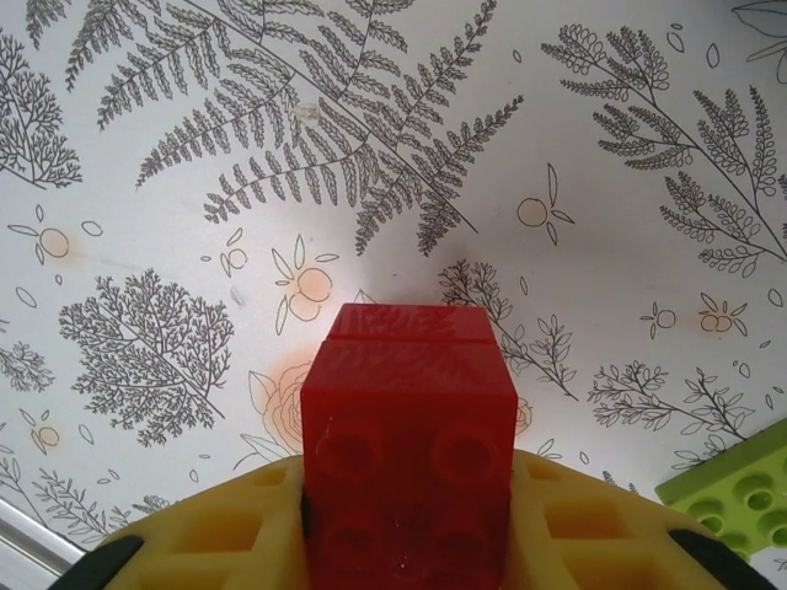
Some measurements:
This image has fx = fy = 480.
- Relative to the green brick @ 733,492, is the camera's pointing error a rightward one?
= no
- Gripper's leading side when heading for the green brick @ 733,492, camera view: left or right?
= right
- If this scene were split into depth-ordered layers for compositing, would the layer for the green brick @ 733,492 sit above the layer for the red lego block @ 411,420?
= no
